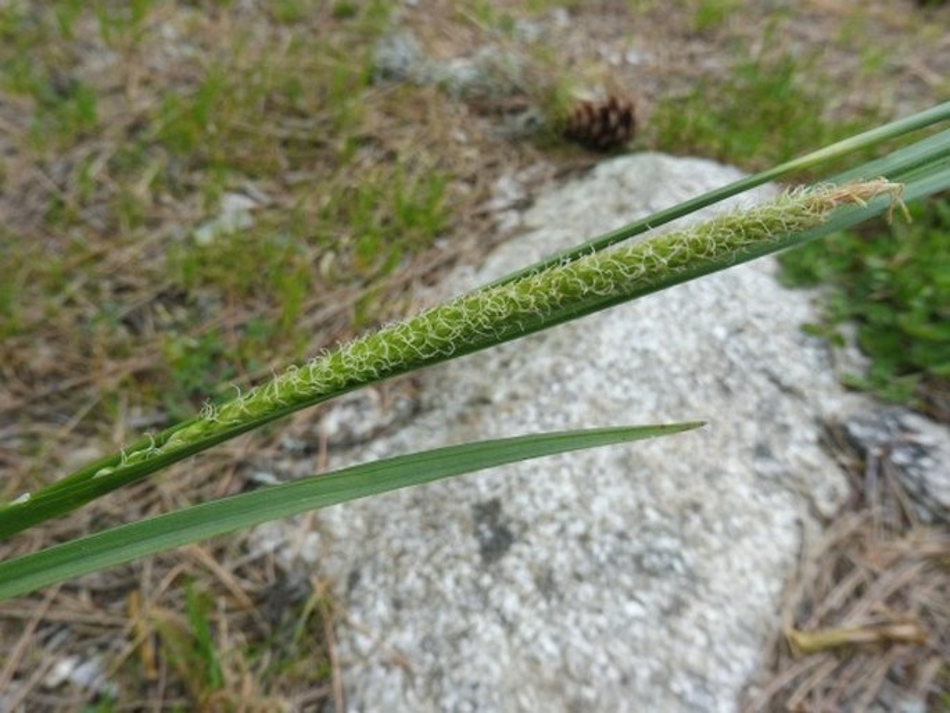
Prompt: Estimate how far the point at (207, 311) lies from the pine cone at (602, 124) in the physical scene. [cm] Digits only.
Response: 44

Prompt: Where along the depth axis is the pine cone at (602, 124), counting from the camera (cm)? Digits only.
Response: 117

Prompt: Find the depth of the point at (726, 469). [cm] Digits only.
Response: 88

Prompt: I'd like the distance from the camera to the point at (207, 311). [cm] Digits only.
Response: 103

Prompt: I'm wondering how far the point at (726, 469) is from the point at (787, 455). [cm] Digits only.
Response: 5

